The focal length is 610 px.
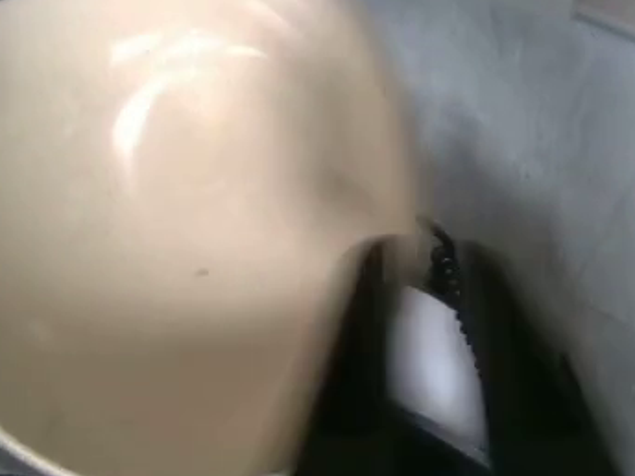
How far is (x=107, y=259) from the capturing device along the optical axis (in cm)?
17.8

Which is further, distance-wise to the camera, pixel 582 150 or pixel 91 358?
pixel 582 150

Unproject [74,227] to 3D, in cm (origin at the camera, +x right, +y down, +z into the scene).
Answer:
(-6.6, -0.3, 17.6)

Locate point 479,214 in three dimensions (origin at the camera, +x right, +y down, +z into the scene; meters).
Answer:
(0.186, -0.026, 0.681)

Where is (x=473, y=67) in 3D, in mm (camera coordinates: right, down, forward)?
(179, -194, 684)

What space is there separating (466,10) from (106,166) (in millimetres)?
607

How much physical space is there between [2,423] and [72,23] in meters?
0.10

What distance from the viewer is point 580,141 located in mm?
641

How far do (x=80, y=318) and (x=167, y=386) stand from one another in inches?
1.20

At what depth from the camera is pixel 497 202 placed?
674 mm

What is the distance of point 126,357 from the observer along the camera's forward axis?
0.556 ft

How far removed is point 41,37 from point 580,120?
1.975ft

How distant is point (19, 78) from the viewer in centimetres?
16.5

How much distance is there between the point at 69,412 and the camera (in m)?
0.16

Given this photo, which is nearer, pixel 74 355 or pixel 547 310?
pixel 74 355

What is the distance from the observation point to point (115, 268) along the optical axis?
0.585ft

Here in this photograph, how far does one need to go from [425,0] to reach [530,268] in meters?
0.33

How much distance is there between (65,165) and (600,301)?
0.60 metres

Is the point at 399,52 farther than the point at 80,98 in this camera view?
Yes

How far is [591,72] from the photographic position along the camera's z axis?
637 millimetres

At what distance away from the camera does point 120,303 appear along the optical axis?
6.92 inches
